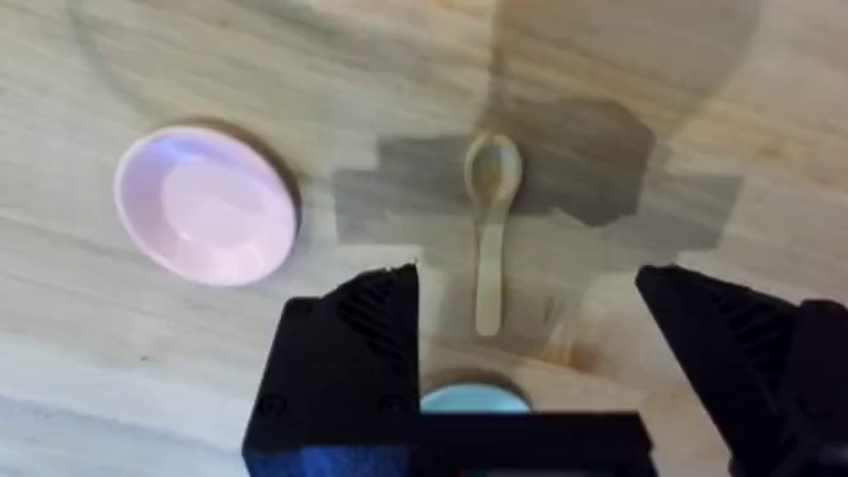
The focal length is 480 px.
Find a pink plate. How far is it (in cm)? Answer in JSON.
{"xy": [204, 203], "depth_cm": 22.2}
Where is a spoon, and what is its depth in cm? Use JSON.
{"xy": [493, 167], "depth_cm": 21.5}
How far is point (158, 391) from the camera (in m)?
0.296
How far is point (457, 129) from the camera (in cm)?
20.7
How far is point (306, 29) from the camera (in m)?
0.187
